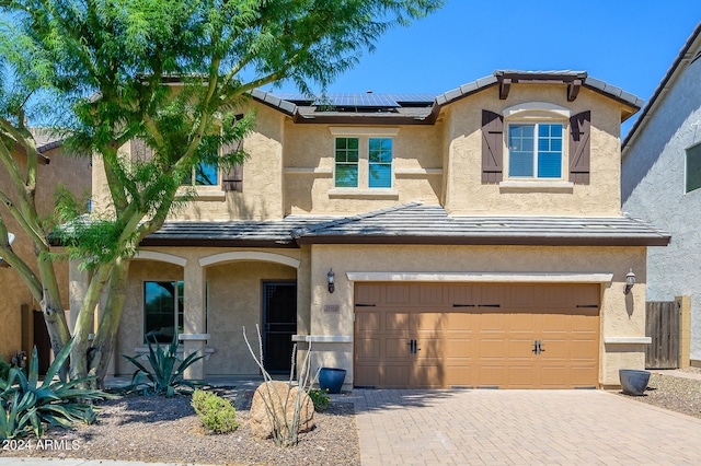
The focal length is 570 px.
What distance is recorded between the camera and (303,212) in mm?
14273

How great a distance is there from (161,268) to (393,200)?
607 centimetres

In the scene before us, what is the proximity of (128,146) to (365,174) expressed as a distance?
19.0ft

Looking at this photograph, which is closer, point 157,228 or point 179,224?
point 157,228

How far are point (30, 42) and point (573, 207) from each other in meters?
11.2

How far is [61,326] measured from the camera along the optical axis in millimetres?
10094

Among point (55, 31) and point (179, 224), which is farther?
point (179, 224)

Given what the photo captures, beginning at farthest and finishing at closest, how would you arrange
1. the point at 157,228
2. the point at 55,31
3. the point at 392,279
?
the point at 392,279
the point at 157,228
the point at 55,31

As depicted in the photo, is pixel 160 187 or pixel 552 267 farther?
pixel 552 267

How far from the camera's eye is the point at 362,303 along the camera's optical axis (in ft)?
40.9

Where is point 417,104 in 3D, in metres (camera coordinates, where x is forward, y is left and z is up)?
(16.12, -1.91, 3.66)

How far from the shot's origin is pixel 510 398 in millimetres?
11352

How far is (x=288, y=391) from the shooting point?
26.1ft

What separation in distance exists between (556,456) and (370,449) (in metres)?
2.43

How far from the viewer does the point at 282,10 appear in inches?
368

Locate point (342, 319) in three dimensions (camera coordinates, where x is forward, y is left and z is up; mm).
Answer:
(12203, 177, -1873)

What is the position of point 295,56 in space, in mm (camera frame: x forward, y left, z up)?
(10000, 975, 3119)

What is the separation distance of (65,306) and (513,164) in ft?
43.3

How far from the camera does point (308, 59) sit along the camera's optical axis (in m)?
10.4

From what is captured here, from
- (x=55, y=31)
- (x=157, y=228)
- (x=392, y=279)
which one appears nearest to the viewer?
(x=55, y=31)

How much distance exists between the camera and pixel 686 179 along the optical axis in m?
16.5

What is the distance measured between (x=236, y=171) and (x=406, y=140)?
4.34 meters

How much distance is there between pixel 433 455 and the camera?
24.3 feet
